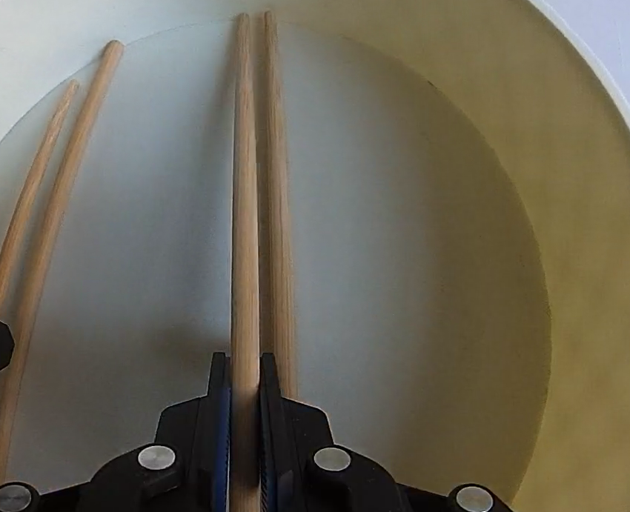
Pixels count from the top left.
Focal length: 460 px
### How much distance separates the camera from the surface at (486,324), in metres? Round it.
0.13 m

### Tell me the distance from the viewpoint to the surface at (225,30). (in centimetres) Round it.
17 cm

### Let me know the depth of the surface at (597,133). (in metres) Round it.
0.09 m

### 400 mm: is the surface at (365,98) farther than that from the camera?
No

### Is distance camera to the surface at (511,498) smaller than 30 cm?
Yes

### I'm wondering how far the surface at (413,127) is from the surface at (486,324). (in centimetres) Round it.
7 cm

